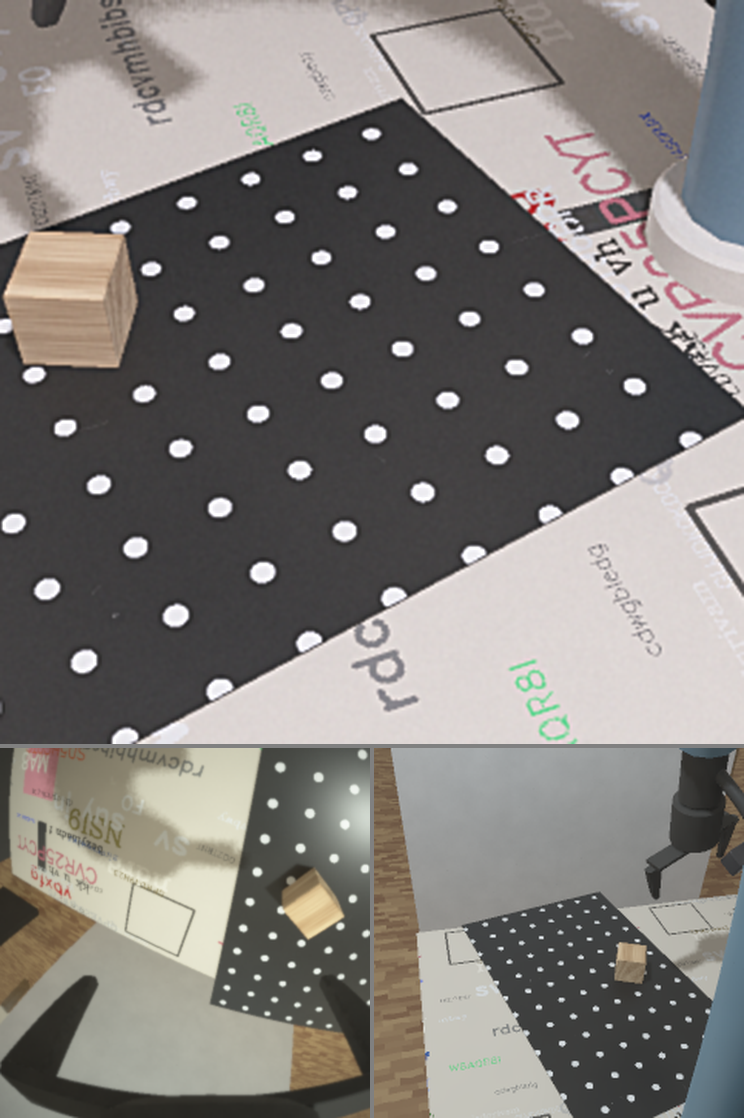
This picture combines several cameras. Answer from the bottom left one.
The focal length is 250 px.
Query: distance the spot at pixel (143, 779) and the cube at (311, 904)
[centimeters] Number only.
Result: 19.6
Query: What's the distance from my viewpoint to the spot at pixel (112, 888)? [centimeters] Number only.
Result: 29.9
Query: What's the z-distance of the cube at (311, 904) from the camera? [centimeters] Number only.
Result: 18.3
Query: Okay, the spot at pixel (339, 1060) versus the spot at pixel (143, 779): which one's closer to the camera?
Result: spot at pixel (143, 779)
Query: Pick the farther one: the spot at pixel (83, 909) or the spot at pixel (155, 985).
Result: spot at pixel (155, 985)
Query: If I'm looking through this camera, how far away is the spot at pixel (140, 848)? [centimeters] Number only.
Result: 25.4
